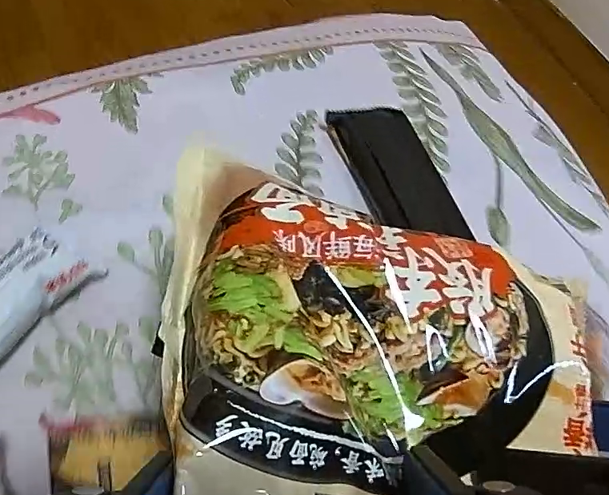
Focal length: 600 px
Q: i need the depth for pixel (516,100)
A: 496 mm.
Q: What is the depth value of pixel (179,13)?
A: 1142 mm.
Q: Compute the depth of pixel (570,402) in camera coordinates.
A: 186 mm.
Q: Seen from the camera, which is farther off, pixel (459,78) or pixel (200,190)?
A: Pixel (459,78).
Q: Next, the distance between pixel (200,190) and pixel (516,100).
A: 400 mm.
